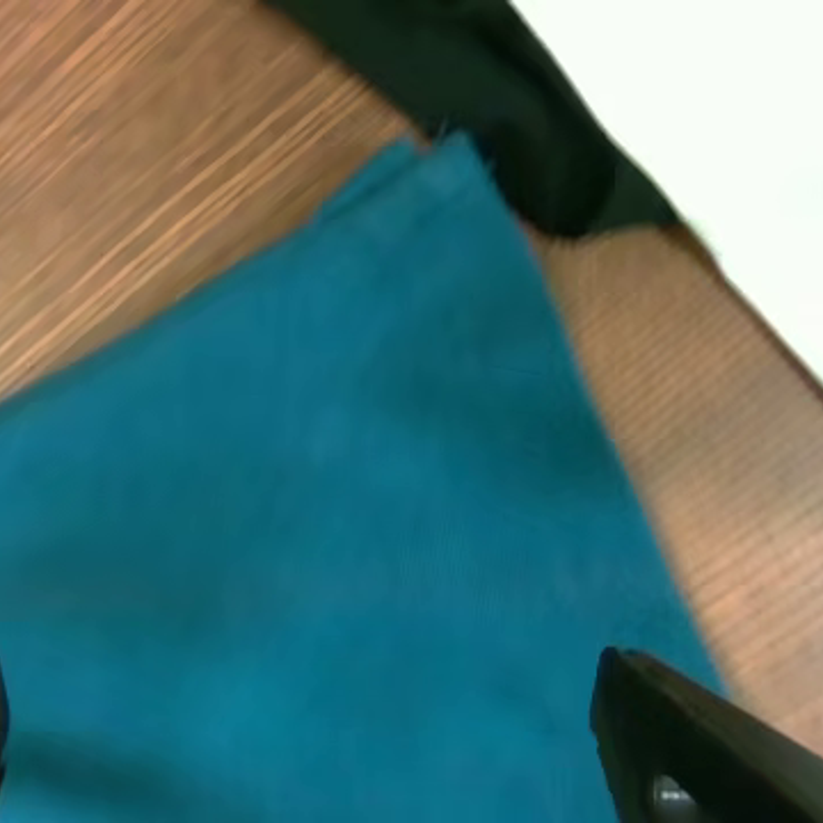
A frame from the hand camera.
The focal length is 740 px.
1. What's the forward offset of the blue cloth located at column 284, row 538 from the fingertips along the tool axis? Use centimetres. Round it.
I'd say 7 cm.
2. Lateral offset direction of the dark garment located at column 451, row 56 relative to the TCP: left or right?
Going by the photo, right.
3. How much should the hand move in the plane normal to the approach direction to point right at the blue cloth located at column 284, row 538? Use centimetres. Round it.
Move the gripper 1 cm left and 3 cm down.
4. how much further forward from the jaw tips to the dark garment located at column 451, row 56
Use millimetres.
About 105 mm, forward only.
